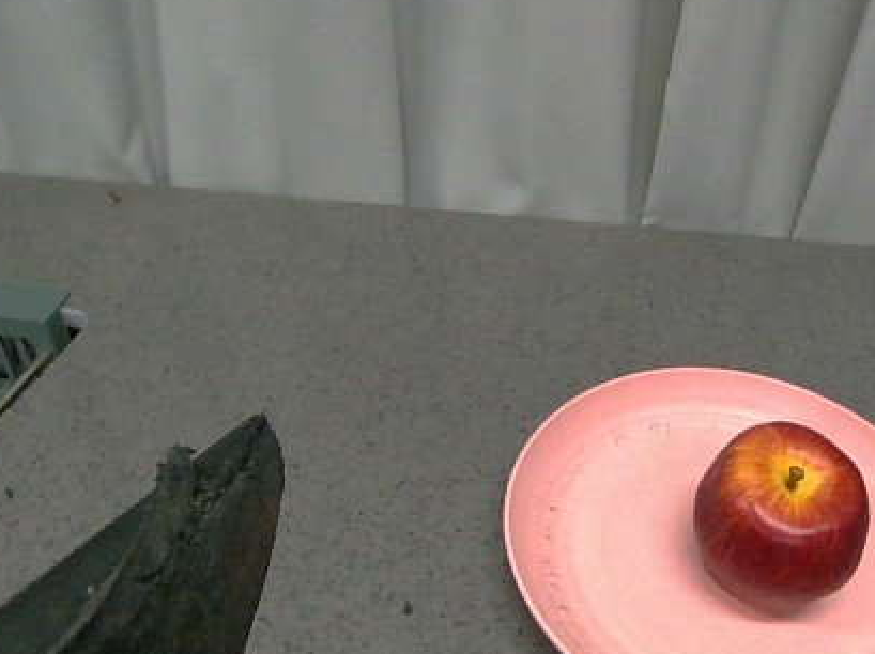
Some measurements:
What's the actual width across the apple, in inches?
3.0
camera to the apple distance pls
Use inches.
14.6
